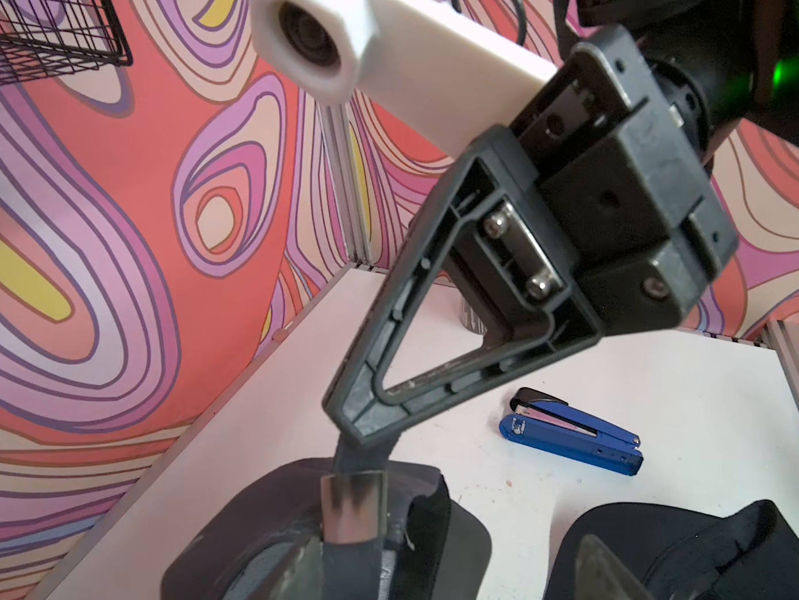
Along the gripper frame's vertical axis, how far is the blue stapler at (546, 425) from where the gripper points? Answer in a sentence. Move 19.3cm down.
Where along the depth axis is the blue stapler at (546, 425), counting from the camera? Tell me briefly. Somewhere near 44.0cm.
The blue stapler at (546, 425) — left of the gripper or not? nope
